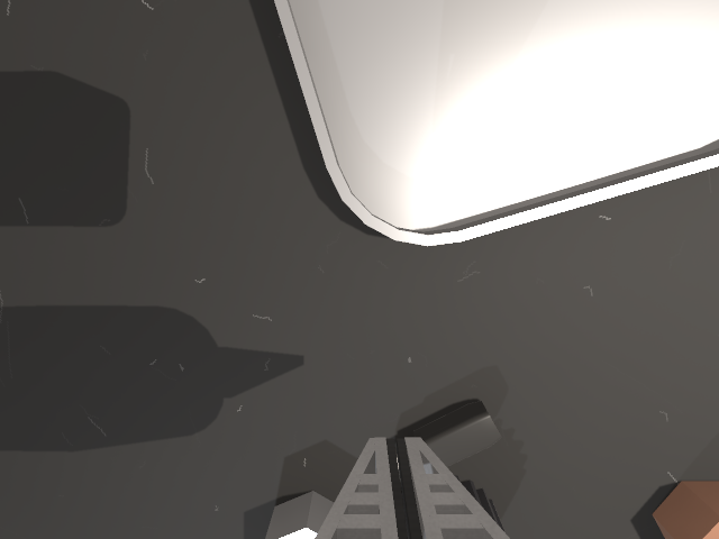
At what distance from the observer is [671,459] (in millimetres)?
170

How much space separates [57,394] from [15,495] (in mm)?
67

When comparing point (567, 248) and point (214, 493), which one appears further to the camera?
point (214, 493)

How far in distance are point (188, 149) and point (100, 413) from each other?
0.134 m

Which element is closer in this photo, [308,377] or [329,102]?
[329,102]

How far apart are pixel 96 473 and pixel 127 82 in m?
0.186

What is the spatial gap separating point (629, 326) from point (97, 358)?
0.243m

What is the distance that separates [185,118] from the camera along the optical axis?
14.3 cm

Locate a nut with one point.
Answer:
[690,511]

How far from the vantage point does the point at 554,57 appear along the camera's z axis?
0.132 metres

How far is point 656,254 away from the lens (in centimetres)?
14.9

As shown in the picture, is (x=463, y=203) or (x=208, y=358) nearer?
(x=463, y=203)

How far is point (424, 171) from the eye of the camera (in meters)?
0.142

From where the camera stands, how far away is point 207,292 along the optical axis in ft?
0.517

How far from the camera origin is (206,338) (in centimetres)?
16.2

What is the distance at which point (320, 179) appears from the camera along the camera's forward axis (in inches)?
5.76

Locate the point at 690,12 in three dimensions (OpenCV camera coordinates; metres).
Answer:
(0.120, -0.093, 0.128)

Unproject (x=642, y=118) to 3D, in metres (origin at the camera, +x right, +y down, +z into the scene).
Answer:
(0.108, -0.058, 0.136)
